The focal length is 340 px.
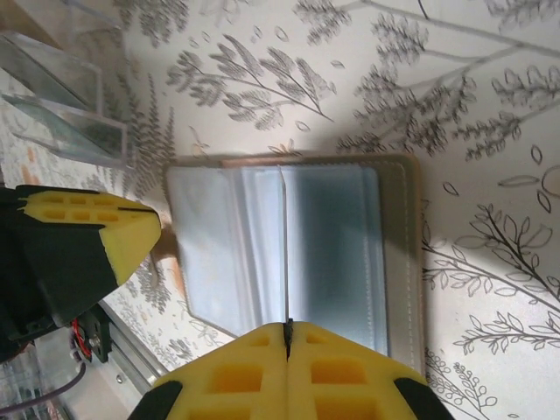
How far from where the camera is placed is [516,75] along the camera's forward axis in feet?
0.294

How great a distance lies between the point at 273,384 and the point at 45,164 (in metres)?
0.420

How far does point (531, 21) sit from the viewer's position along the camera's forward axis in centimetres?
8.5

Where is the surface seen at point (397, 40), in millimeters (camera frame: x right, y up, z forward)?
(36, 53, 107)

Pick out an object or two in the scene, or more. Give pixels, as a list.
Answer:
- clear tray (66, 115)

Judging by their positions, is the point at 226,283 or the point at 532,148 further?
the point at 226,283

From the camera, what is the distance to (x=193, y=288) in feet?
0.700

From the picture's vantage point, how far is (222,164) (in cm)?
17.7

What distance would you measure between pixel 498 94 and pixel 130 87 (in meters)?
0.207

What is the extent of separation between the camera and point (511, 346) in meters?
0.107

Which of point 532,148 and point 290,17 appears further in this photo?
point 290,17

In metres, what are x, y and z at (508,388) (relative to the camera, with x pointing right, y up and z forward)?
(0.074, -0.058, 0.110)

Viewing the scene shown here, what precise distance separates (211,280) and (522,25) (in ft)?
0.569

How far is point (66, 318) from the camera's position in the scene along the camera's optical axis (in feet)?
0.550

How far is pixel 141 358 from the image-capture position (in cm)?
33.0

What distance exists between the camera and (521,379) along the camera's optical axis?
107 millimetres

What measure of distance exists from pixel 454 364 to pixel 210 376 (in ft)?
0.312

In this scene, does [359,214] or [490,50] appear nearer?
[490,50]
